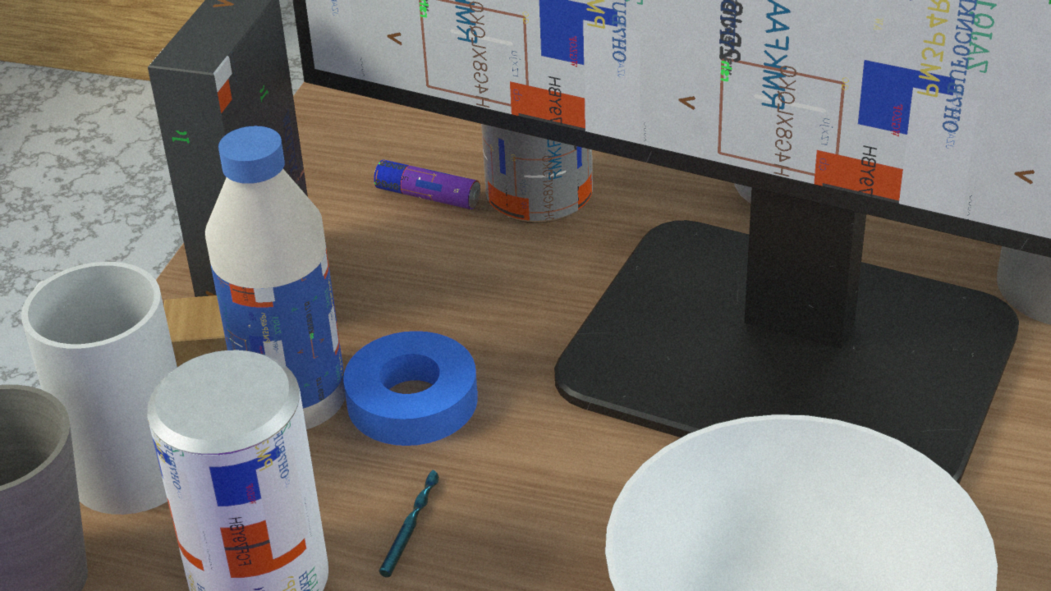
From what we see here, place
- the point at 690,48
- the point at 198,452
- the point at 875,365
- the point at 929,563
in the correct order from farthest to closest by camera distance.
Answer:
the point at 875,365 > the point at 690,48 > the point at 929,563 > the point at 198,452

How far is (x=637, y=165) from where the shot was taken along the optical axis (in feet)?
3.524

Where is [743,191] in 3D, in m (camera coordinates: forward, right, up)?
(1.018, 0.130, 0.062)

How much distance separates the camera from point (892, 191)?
0.828 metres

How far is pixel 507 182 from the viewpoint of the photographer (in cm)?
101.3

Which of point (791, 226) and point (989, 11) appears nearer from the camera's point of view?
point (989, 11)

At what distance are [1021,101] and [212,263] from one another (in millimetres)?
394

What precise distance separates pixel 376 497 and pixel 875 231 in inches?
13.86

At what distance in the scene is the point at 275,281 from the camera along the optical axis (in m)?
0.833

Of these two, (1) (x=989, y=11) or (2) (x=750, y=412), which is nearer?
(1) (x=989, y=11)

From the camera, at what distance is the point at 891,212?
83.6 centimetres

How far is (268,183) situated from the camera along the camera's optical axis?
81.8cm

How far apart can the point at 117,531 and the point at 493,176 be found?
31.7 cm

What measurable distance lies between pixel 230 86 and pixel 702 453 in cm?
30.2

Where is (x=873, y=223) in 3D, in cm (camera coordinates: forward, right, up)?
(101.7, 20.8, 4.3)

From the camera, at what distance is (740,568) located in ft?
2.635

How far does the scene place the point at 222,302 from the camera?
854 mm
